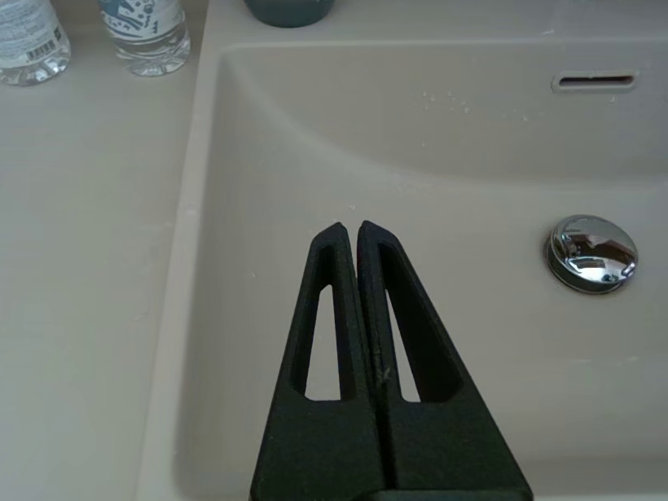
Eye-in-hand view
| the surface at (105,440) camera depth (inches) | 11.1 |
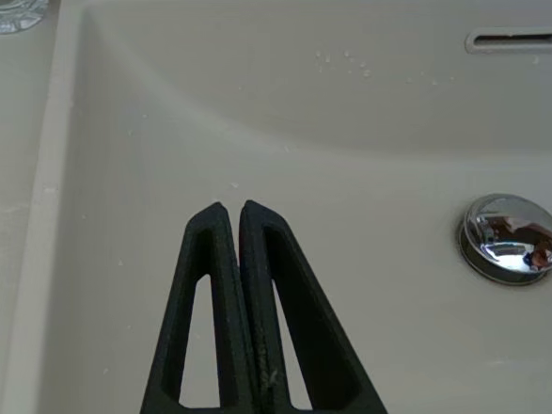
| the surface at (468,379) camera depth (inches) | 15.6 |
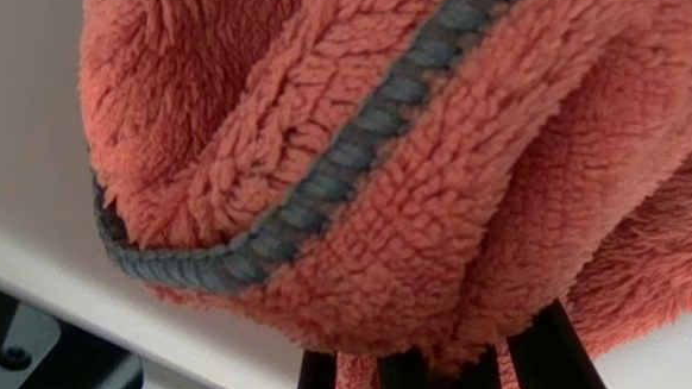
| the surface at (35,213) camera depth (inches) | 6.9 |
